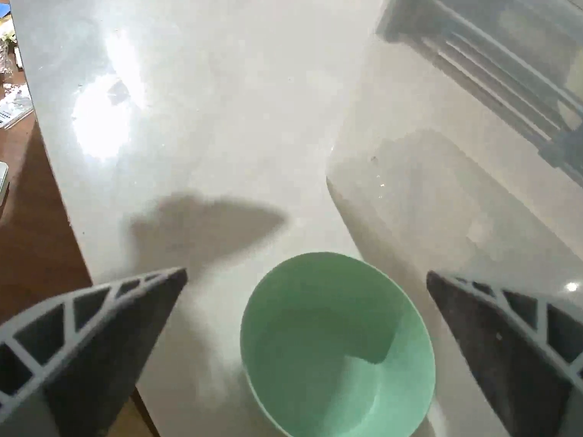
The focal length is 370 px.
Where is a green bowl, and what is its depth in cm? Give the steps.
Position in the image: (337, 353)
Edge pixels: (252, 391), (422, 320)
Apparent size = √((422 - 252)² + (391 - 320)²) = 184 px
True size ≈ 11.4 cm
Distance = focal length × true size / apparent size = 370 × 11.4 / 184 = 22.9 cm
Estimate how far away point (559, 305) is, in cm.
7.7
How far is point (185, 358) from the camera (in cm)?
21.4
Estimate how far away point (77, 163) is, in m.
0.279
